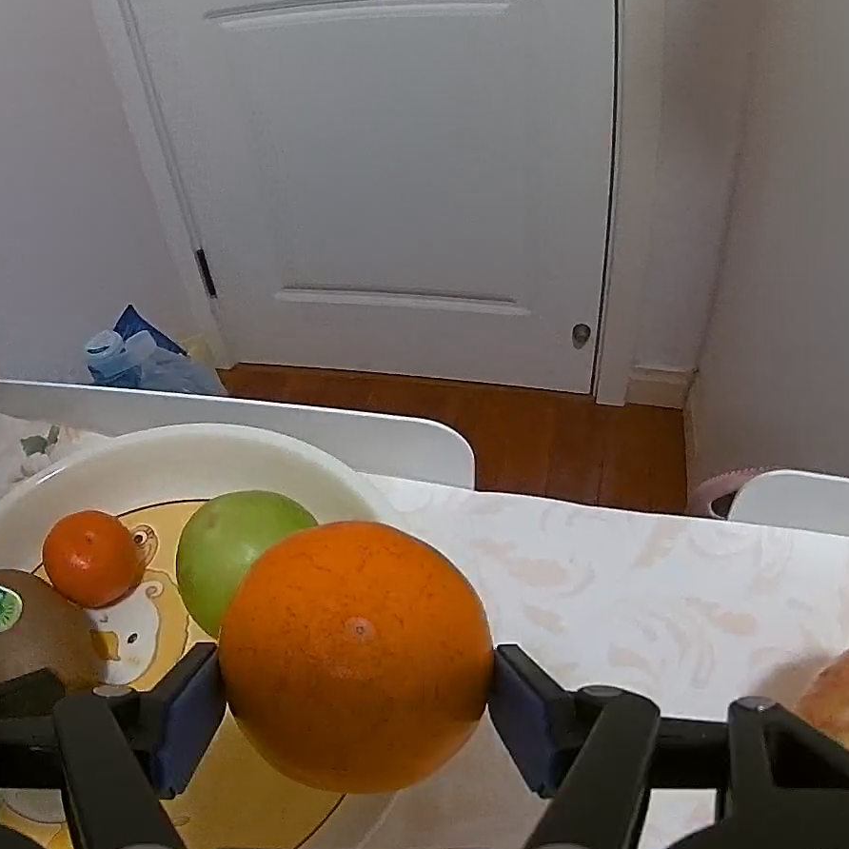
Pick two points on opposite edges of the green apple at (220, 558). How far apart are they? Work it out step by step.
Actual size ≈ 4.6 cm
Edges: (183, 601), (277, 493)
Size in the image = √((277 − 183)² + (601 − 493)²) = 143 px
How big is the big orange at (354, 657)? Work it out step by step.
Actual size ≈ 5.0 cm
Edges: (220, 657), (491, 657)
Size in the image = 491 − 220 = 271 px
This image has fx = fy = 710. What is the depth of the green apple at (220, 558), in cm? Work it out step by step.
Depth = focal length × actual size / size in the image = 710 × 4.6 / 143 = 22.8 cm
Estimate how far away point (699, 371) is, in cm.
117.1
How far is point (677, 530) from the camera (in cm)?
25.3
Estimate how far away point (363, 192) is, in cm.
112.4
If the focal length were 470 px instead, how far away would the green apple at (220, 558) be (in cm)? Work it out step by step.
Depth = focal length × actual size / size in the image = 470 × 4.6 / 143 = 15.1 cm
